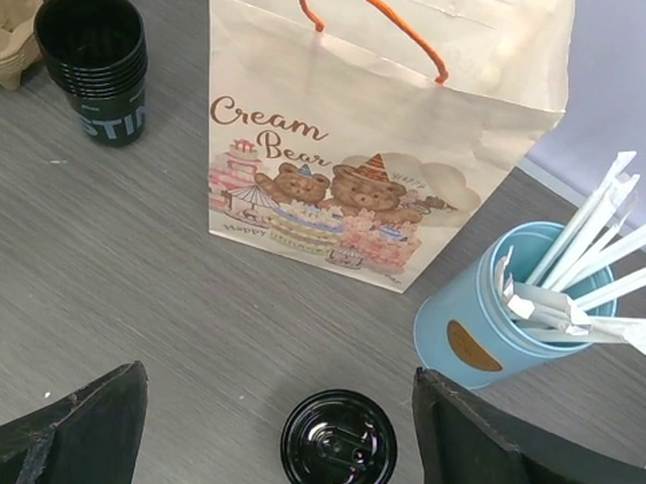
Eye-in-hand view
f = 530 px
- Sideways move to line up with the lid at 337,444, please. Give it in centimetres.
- 4.1 cm to the right
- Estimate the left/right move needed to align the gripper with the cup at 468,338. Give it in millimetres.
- 152 mm to the right
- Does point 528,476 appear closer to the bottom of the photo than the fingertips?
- yes
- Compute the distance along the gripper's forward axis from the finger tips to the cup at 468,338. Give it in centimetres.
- 18.4 cm
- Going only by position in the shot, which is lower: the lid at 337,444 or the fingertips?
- the lid at 337,444
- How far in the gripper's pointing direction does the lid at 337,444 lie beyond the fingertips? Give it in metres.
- 0.107 m
